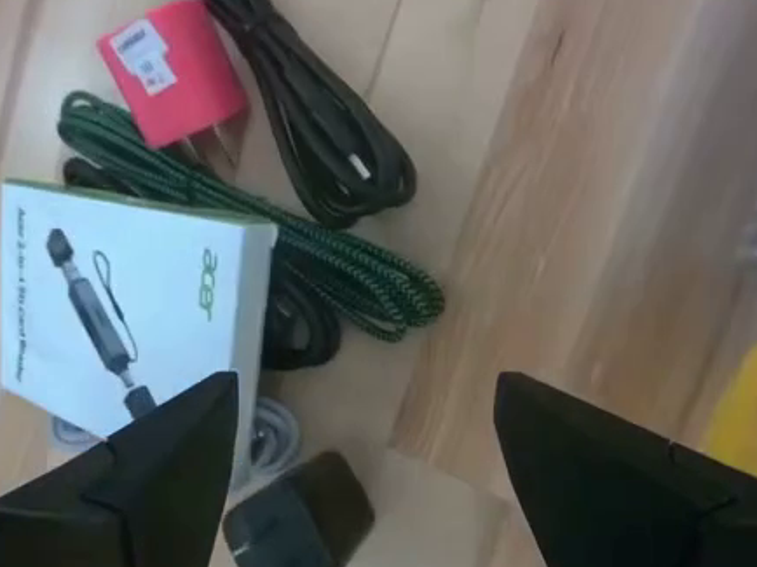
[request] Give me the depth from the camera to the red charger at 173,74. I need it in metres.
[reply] It's about 0.183 metres away.
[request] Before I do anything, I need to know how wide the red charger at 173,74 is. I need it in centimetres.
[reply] Just about 3.8 centimetres.
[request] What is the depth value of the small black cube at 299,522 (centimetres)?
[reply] Somewhere near 16.6 centimetres.
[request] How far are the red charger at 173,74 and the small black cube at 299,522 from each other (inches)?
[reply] Estimated: 5.7 inches.
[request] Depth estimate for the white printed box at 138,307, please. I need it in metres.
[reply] Close to 0.180 metres.
